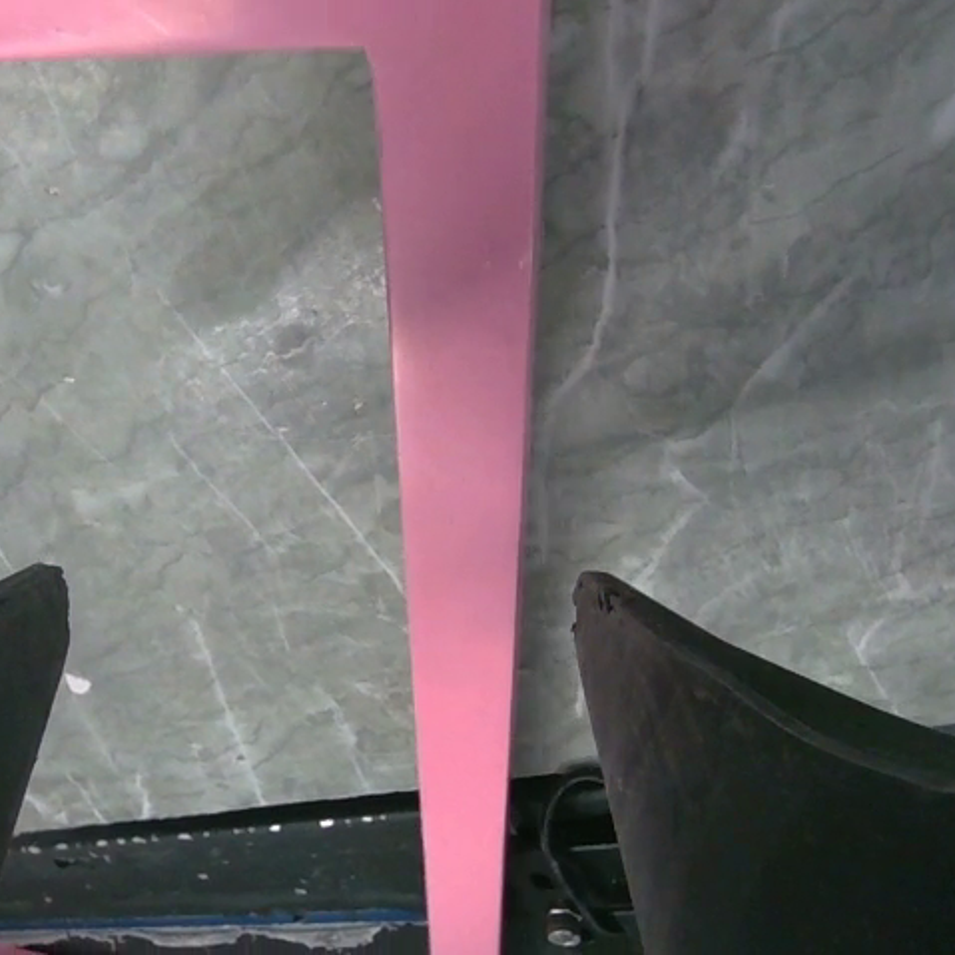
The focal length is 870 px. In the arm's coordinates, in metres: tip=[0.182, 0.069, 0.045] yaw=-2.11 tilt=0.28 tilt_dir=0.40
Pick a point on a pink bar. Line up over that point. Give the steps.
Pink bar: pixel (455, 48)
Going straight down, the gripper lands at: (366, 444)
Error right in the image ~ 0.013 m
Error up in the image ~ 0.076 m
Image right, in the arm's axes = (cos(yaw), sin(yaw)) = (cos(-2.11), sin(-2.11)) = (-0.513, -0.858)
Image up, in the arm's axes = (-sin(yaw), cos(yaw)) = (0.858, -0.513)
Move = error right * image right + error up * image up = 0.013 * (-0.513, -0.858) + 0.076 * (0.858, -0.513) = (0.059, -0.050) m
Goal = tip + move = (0.182, 0.069) + (0.059, -0.050) = (0.241, 0.019) m
Length of the move = sqrt(0.059**2 + (-0.050)**2) = 0.077 m
Already lined up (within 0.02 m)? 0.077 >= 0.02, so no
